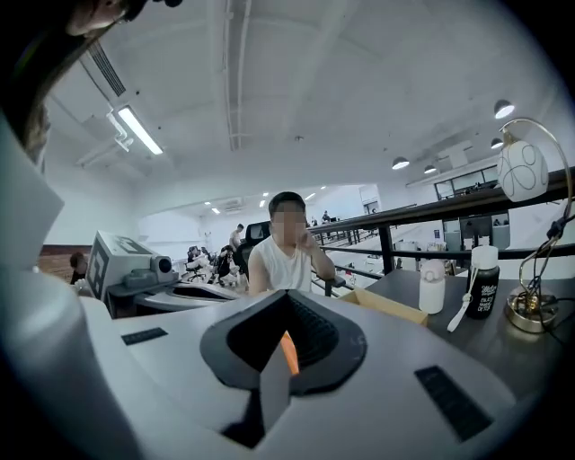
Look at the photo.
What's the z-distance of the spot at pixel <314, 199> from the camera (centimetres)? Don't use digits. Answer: Five hundred thirty-seven centimetres.
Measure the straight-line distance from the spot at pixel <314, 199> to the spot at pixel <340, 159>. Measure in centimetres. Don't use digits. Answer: One hundred ninety-five centimetres.
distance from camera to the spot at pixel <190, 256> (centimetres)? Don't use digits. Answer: Three hundred eighty-nine centimetres.
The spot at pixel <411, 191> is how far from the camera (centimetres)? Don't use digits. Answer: Four hundred eighty-three centimetres.
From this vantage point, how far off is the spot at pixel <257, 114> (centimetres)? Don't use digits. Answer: Two hundred thirty-four centimetres.
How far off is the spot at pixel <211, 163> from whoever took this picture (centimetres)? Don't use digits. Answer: Two hundred ninety-seven centimetres.
